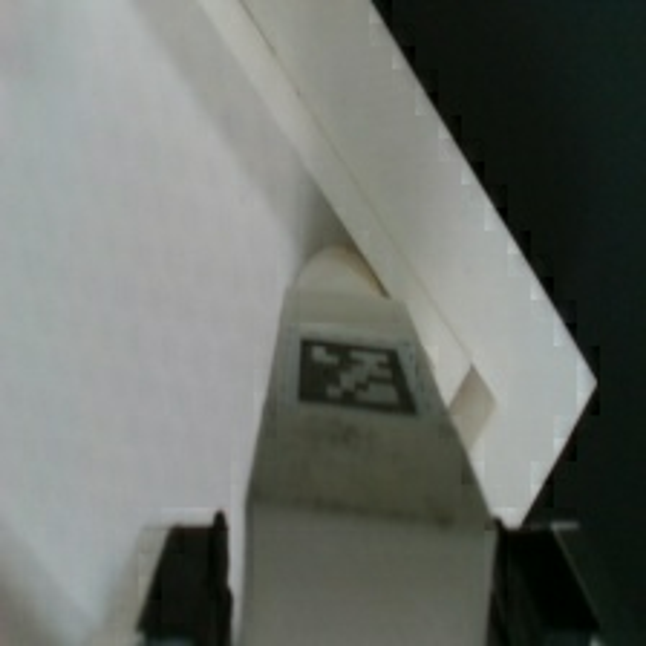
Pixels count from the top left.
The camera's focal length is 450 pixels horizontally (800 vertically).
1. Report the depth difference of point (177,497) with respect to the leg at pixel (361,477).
by 9.6 centimeters
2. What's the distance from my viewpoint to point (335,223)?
Close to 14.4 centimeters.
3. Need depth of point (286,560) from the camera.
Somewhere near 5.6 centimeters.
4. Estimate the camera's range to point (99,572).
16.2 centimeters from the camera.
